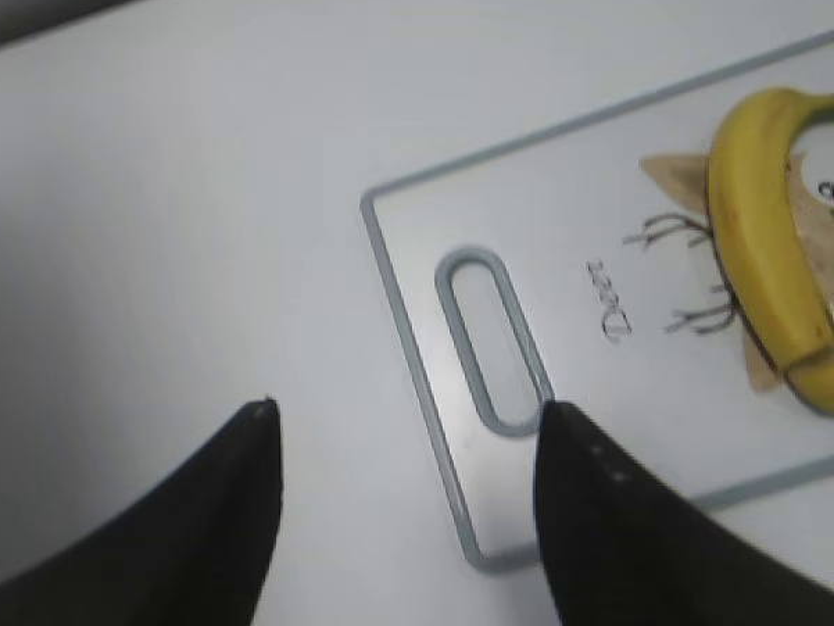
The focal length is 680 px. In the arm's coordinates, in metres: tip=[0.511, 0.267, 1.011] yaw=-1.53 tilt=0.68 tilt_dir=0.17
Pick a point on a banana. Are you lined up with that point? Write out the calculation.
Banana: pixel (761, 254)
Spot straight below the gripper: (447, 479)
Gap right in the picture ≈ 0.149 m
Gap up in the picture ≈ 0.102 m
Picture right, in the arm's axes = (cos(yaw), sin(yaw)) = (cos(-1.53), sin(-1.53)) = (0.041, -0.999)
Picture up, in the arm's axes = (-sin(yaw), cos(yaw)) = (0.999, 0.041)
Move = gap right × picture right + gap up × picture up = 0.149 × (0.041, -0.999) + 0.102 × (0.999, 0.041) = (0.108, -0.145) m
Goal = tip + move = (0.511, 0.267) + (0.108, -0.145) = (0.619, 0.122) m
Length of the move = √(0.108² + (-0.145)²) = 0.181 m
Lined up (within 0.02 m)? 0.181 ≥ 0.02, so no
